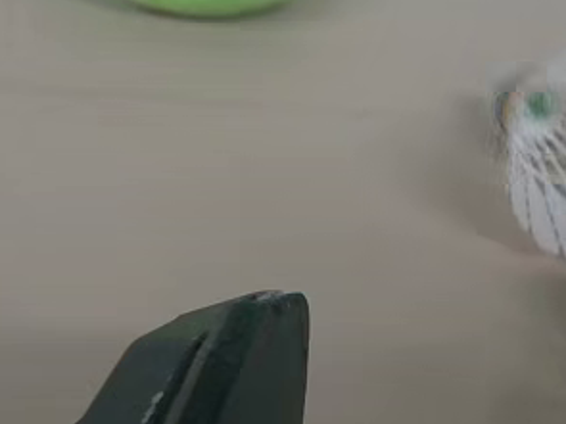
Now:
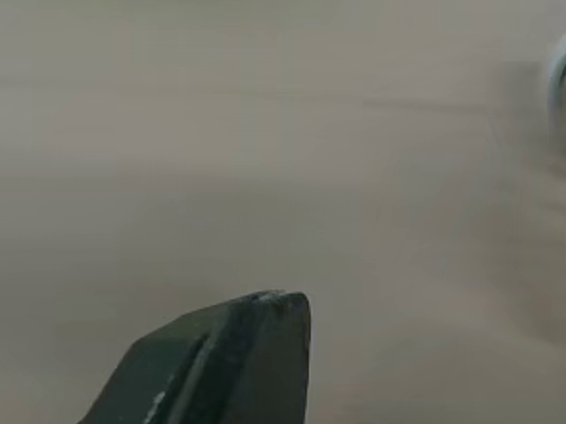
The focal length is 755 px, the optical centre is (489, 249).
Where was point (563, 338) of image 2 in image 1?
[485, 242]
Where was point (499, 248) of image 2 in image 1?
[445, 199]
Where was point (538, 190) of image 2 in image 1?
[470, 170]
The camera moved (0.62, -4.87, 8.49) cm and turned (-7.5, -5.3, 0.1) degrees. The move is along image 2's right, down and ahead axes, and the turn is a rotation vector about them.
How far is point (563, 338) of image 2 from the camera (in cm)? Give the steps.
Match in image 1: (485, 242)
Lens distortion: small
Corrected for the turn = (485, 242) rotated by (7.5, 5.3, -0.1) degrees = (555, 142)
Shift in y = 142 - 338 = -196 px
Pixels from centre = 142 - 249 = -107 px
Depth = (focal length * move down - pixels from centre * move ahead) / shift = (755 * (-4.87) - (-107) * 8.49) / (-196) = (-3676.85 - (-908.43)) / (-196) = -2768.42 / (-196) = 14.1 cm
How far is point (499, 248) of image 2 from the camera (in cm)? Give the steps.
Match in image 1: (445, 199)
Lens distortion: small
Corrected for the turn = (445, 199) rotated by (7.5, 5.3, -0.1) degrees = (515, 98)
Shift in y = 98 - 248 = -150 px
Pixels from centre = 98 - 249 = -151 px
Depth = (focal length * move down - pixels from centre * move ahead) / shift = (755 * (-4.87) - (-151) * 8.49) / (-150) = (-3676.85 - (-1281.99)) / (-150) = -2394.86 / (-150) = 16.0 cm
